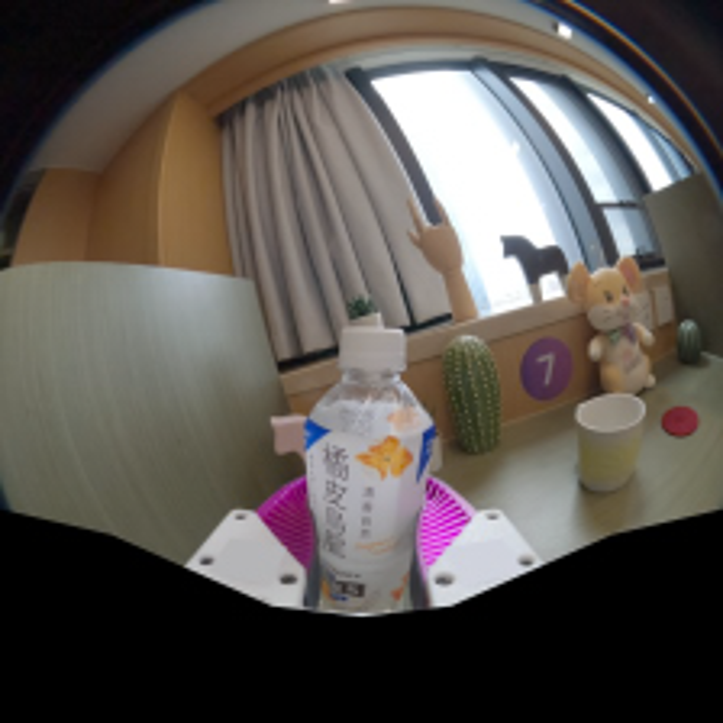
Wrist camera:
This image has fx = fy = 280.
<question>what is distance of the point at (195, 346) to the camera
[meters] Answer in JSON.</question>
<answer>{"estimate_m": 0.334}</answer>
<question>what is distance of the point at (398, 150) to the camera
[meters] Answer in JSON.</question>
<answer>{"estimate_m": 0.867}</answer>
<question>what is distance of the point at (398, 198) to the camera
[meters] Answer in JSON.</question>
<answer>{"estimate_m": 0.762}</answer>
<question>what is distance of the point at (230, 376) to the camera
[meters] Answer in JSON.</question>
<answer>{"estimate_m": 0.397}</answer>
<question>what is distance of the point at (179, 369) to the camera
[meters] Answer in JSON.</question>
<answer>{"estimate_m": 0.297}</answer>
